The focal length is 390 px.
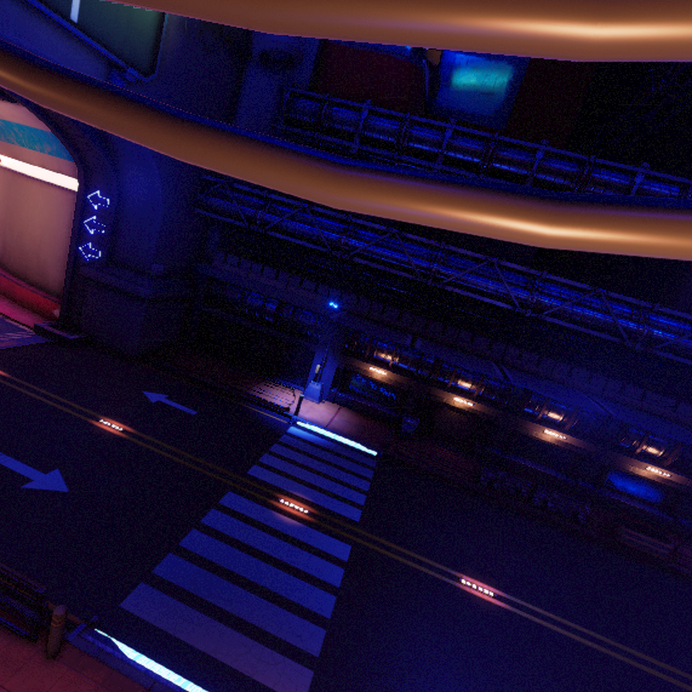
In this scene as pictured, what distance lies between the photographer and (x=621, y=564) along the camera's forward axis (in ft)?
55.4

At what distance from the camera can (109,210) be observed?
66.4 ft

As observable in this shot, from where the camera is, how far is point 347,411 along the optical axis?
23.1m

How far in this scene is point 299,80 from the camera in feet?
78.2

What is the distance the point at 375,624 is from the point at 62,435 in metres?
12.0

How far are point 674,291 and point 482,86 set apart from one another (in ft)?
66.6

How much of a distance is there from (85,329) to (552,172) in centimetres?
2737

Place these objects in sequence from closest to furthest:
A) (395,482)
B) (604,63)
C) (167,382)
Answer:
(395,482) < (167,382) < (604,63)

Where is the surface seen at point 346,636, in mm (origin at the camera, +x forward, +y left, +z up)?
(9725, 15, -7210)

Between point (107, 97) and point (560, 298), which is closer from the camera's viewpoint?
point (107, 97)

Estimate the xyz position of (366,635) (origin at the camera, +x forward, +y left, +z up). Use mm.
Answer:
(9939, -505, -7326)

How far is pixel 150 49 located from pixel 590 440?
91.7 feet

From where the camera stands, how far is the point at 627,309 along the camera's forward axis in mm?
19413

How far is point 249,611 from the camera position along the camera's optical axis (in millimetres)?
9532

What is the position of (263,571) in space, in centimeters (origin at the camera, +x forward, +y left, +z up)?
(1077, 230, -625)

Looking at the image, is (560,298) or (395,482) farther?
(560,298)

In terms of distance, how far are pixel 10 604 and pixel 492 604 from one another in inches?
492

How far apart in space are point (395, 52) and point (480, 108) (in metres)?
9.97

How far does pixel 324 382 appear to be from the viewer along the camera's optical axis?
2352cm

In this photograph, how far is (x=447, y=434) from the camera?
23228mm

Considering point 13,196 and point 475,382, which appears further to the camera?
point 13,196

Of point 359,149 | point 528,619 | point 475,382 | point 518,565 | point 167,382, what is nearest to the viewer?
point 528,619

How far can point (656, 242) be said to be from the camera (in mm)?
873
